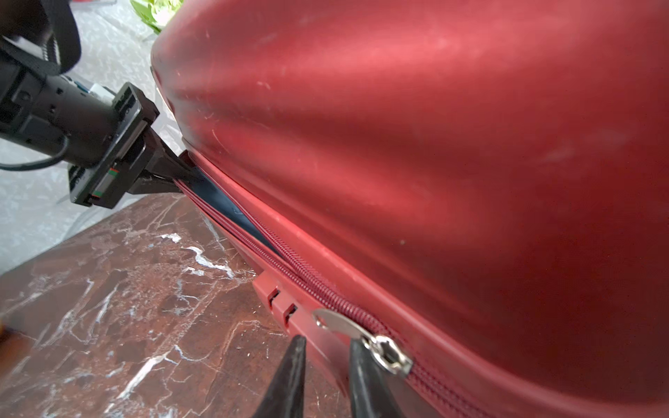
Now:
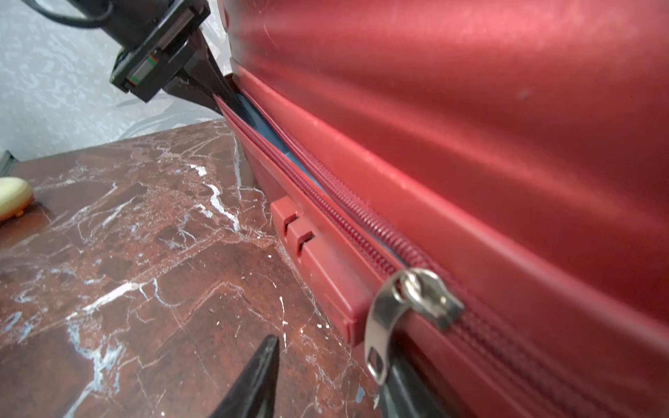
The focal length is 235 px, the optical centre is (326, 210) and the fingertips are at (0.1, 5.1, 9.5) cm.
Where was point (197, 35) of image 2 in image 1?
[152, 137]
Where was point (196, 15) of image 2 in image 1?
[149, 122]
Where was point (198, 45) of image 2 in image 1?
[155, 146]
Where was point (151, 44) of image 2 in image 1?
[111, 158]
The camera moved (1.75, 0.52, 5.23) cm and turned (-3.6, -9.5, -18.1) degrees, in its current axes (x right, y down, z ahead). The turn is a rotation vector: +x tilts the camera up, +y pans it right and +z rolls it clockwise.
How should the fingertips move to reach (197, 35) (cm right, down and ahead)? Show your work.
Same point in image 1: (152, 137)
Lens distortion: small, but non-square pixels can throw off triangulation
Estimated depth: about 21.7 cm
Right of the camera: about -11.9 cm
Down from the camera: about -15.1 cm
Offset = (right, down, depth) - fingertips = (-11.9, -15.1, 21.7) - (0.1, 5.1, 9.5) = (-12.0, -20.2, 12.2) cm
Between the fingers? no
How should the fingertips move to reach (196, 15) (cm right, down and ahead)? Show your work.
Same point in image 1: (149, 122)
Lens distortion: small, but non-square pixels can throw off triangulation
Estimated depth: about 19.5 cm
Right of the camera: about -10.8 cm
Down from the camera: about -15.1 cm
Offset = (right, down, depth) - fingertips = (-10.8, -15.1, 19.5) - (0.1, 5.1, 9.5) = (-10.9, -20.2, 10.0) cm
Between the fingers? no
